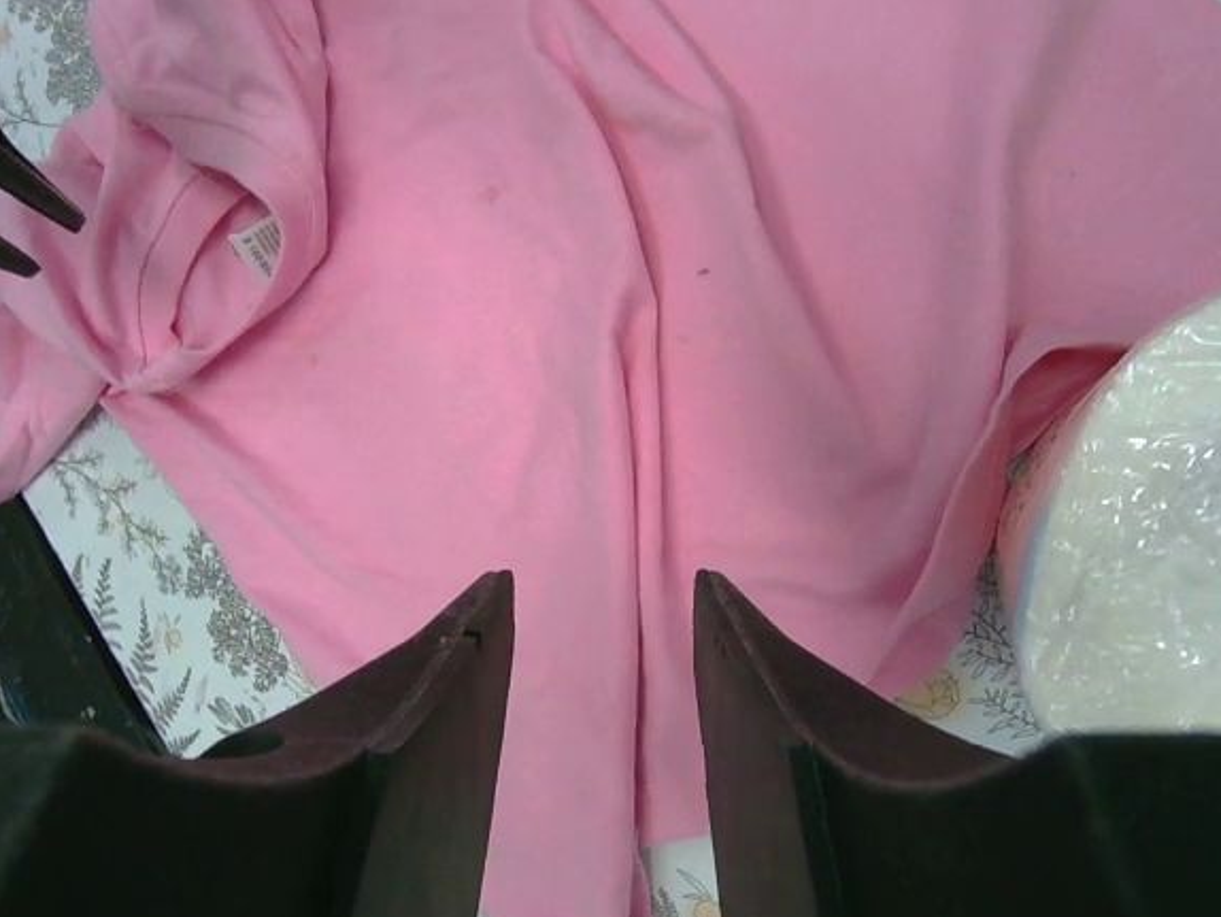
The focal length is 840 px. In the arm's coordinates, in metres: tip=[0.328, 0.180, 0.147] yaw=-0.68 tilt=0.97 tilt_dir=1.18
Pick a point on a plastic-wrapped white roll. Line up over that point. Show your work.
Plastic-wrapped white roll: at (1145, 524)
Where the gripper would land: (761, 555)
Gap right in the image ≈ 0.088 m
Gap up in the image ≈ 0.012 m
Image right, in the arm's axes = (cos(yaw), sin(yaw)) = (cos(-0.68), sin(-0.68)) = (0.778, -0.629)
Image up, in the arm's axes = (-sin(yaw), cos(yaw)) = (0.629, 0.778)
Move = gap right · image right + gap up · image up = 0.088 · (0.778, -0.629) + 0.012 · (0.629, 0.778) = (0.076, -0.046) m
Goal = tip + move = (0.328, 0.180) + (0.076, -0.046) = (0.404, 0.134) m
Distance to move = √(0.076² + (-0.046)²) = 0.089 m
Already lined up (within 0.02 m)? 0.089 ≥ 0.02, so no
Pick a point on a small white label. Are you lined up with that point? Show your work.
Small white label: at (256, 243)
Where the gripper would land: (761, 555)
Gap right in the image ≈ -0.201 m
Gap up in the image ≈ 0.123 m
Image right, in the arm's axes = (cos(yaw), sin(yaw)) = (cos(-0.68), sin(-0.68)) = (0.778, -0.629)
Image up, in the arm's axes = (-sin(yaw), cos(yaw)) = (0.629, 0.778)
Move = gap right · image right + gap up · image up = -0.201 · (0.778, -0.629) + 0.123 · (0.629, 0.778) = (-0.079, 0.222) m
Goal = tip + move = (0.328, 0.180) + (-0.079, 0.222) = (0.249, 0.402) m
Distance to move = √((-0.079)² + 0.222²) = 0.236 m
Lined up (within 0.02 m)? 0.236 ≥ 0.02, so no
